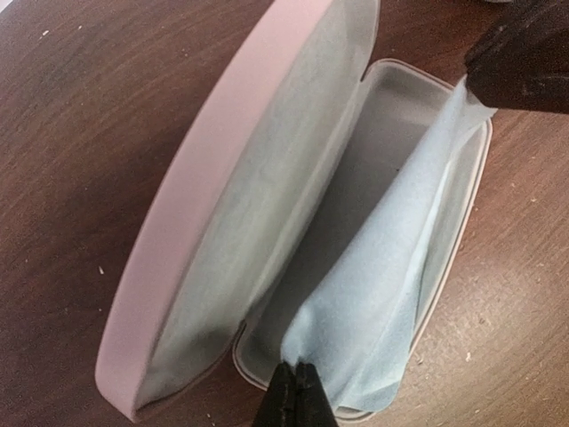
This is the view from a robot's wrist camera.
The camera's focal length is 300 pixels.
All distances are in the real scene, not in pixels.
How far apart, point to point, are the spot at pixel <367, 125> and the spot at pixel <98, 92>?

roughly 16.8cm

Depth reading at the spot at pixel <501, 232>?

Looks like 12.8cm.

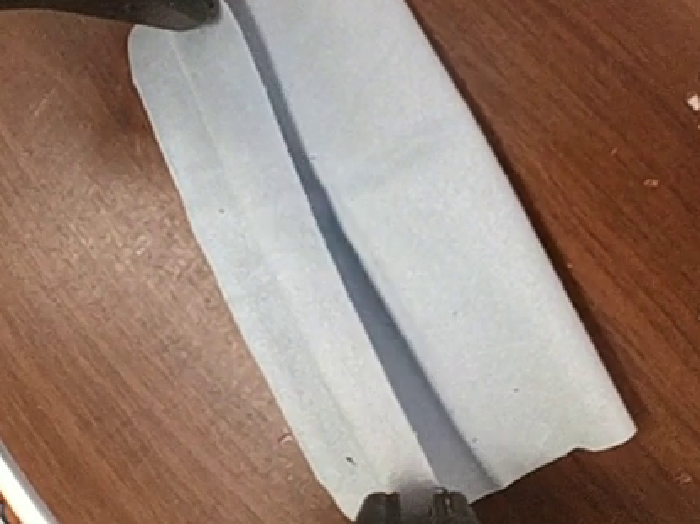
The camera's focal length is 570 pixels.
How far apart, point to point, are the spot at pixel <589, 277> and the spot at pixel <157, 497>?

roughly 11.0cm

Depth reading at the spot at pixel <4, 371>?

Looks like 13.7cm.

